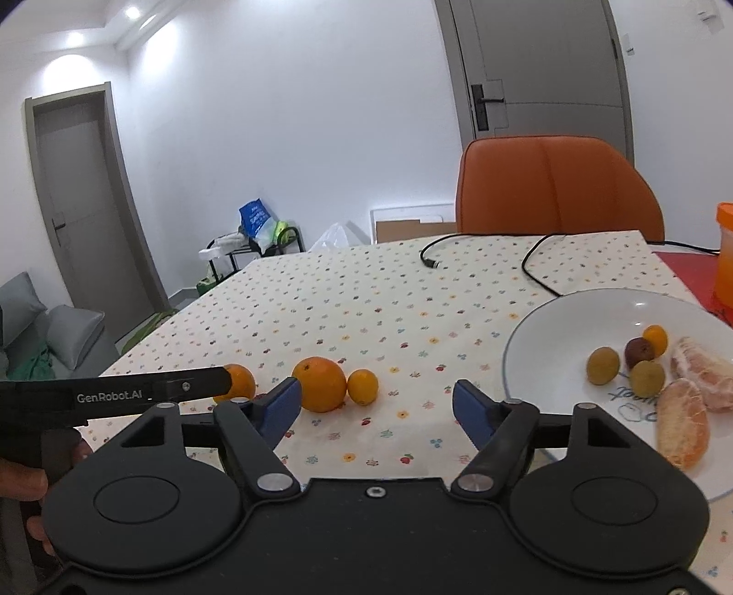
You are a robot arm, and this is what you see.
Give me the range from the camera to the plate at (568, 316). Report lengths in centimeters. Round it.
24
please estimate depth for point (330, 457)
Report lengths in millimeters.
207
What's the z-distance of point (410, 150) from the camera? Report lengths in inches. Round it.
64
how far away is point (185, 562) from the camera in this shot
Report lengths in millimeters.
33
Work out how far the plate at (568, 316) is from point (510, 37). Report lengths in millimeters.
1649
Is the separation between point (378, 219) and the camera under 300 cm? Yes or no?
Yes.
